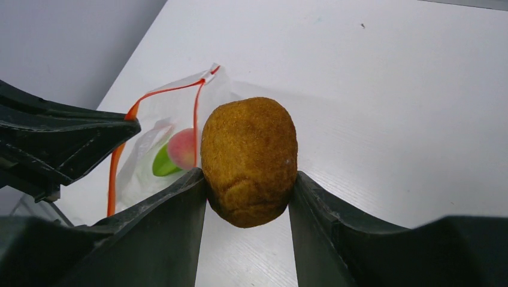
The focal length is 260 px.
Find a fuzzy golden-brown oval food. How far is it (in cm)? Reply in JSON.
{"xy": [249, 160], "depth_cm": 11.4}
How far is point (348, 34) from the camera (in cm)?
47.4
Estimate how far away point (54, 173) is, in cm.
22.9
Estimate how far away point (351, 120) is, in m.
0.423
